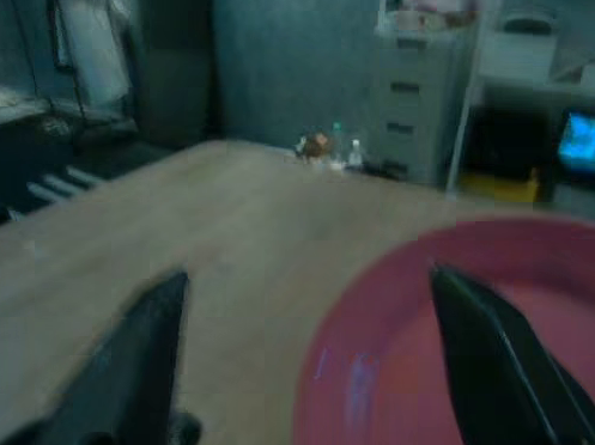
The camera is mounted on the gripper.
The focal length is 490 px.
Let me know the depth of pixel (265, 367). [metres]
Around 0.364 metres.
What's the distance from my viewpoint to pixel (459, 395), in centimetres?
About 9.4 centimetres from the camera.
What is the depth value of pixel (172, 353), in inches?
The depth is 3.7 inches.
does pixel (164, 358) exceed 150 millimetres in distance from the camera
No.
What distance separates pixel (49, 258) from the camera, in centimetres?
I'd say 49.8 centimetres.
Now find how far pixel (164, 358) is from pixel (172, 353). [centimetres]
approx 0.5 centimetres
